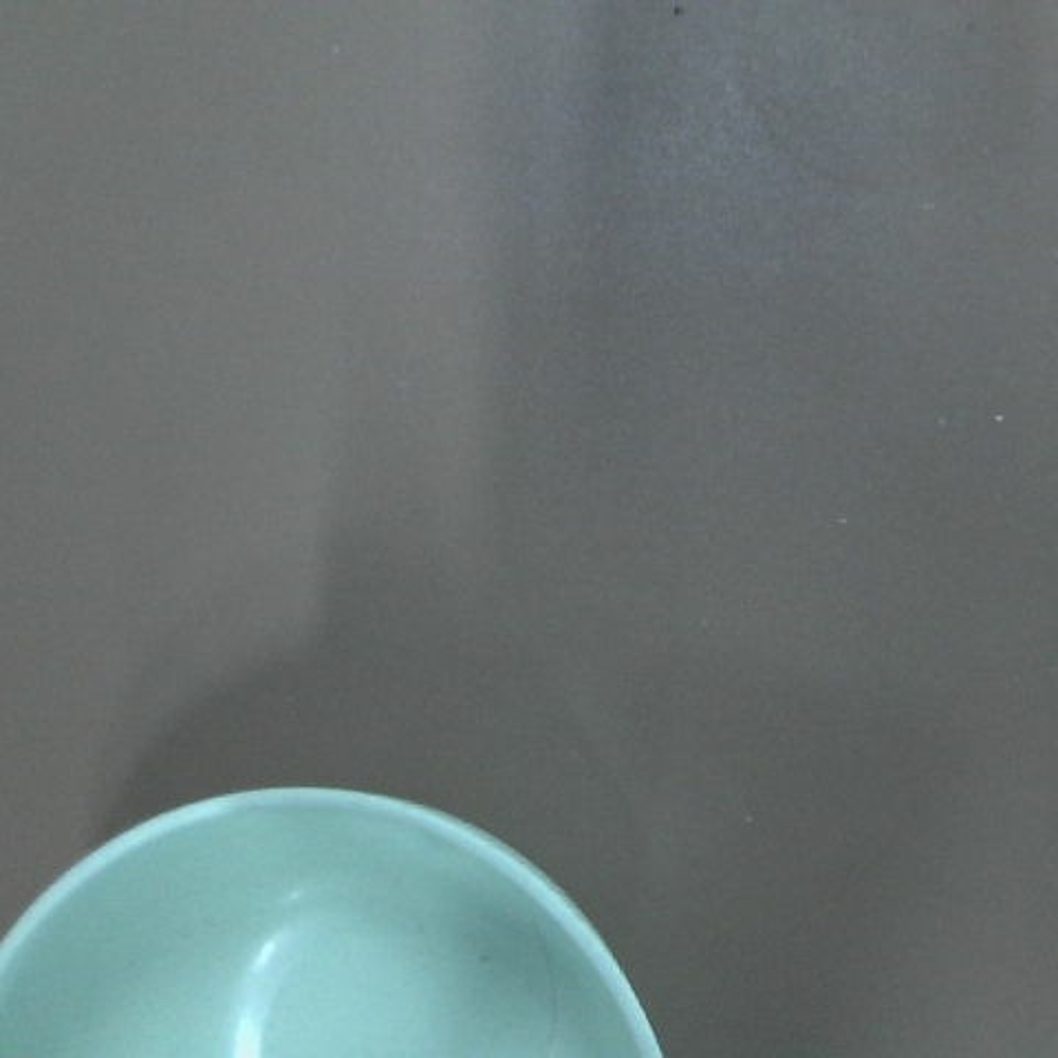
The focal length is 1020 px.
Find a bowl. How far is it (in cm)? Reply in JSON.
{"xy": [258, 924], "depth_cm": 22.7}
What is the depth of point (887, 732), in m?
0.231
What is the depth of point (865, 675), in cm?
23.3
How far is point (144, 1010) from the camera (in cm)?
21.6
